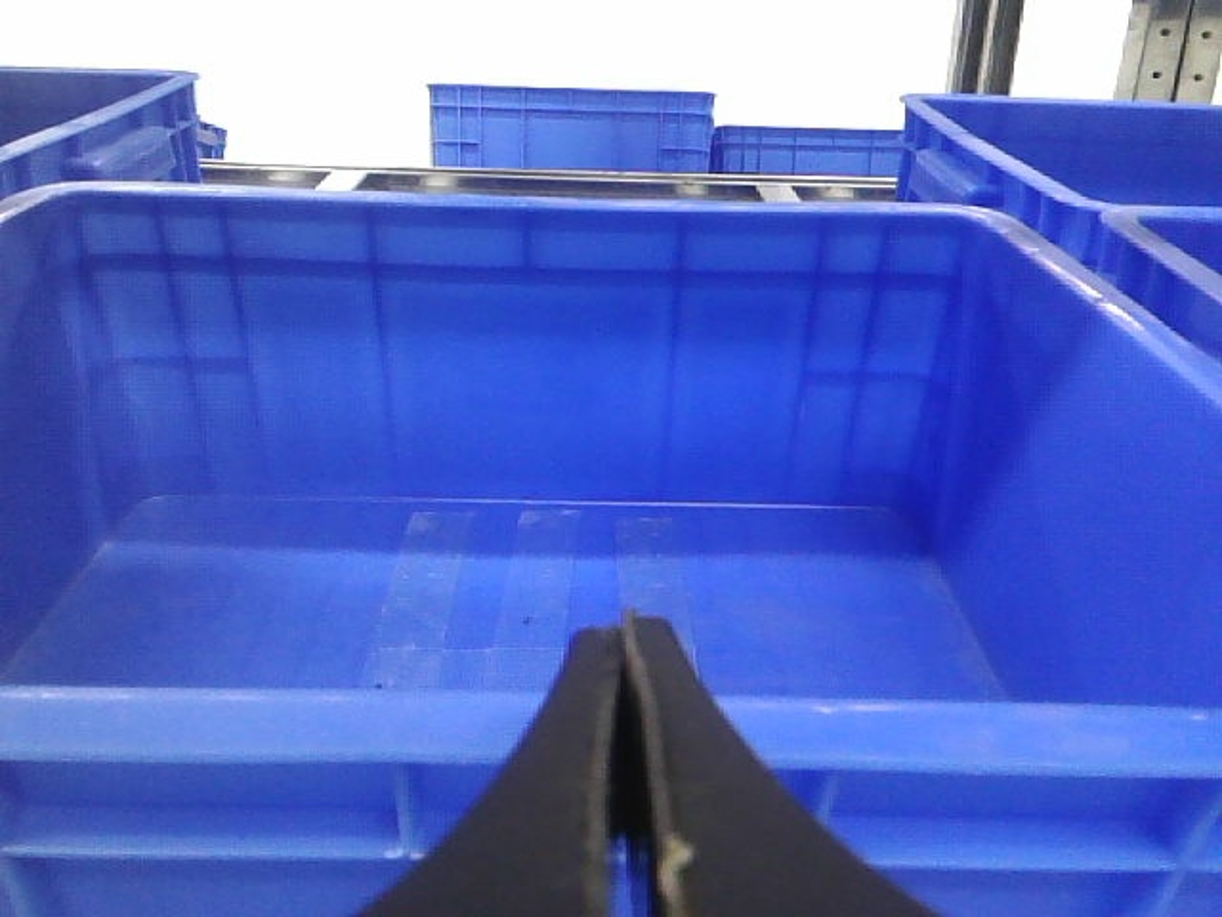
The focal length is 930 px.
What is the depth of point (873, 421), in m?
0.439
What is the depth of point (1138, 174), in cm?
64.7
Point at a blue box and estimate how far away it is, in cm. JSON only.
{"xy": [73, 125], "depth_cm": 48.8}
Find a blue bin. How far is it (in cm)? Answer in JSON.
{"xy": [485, 125], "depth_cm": 103.9}
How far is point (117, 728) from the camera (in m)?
0.158
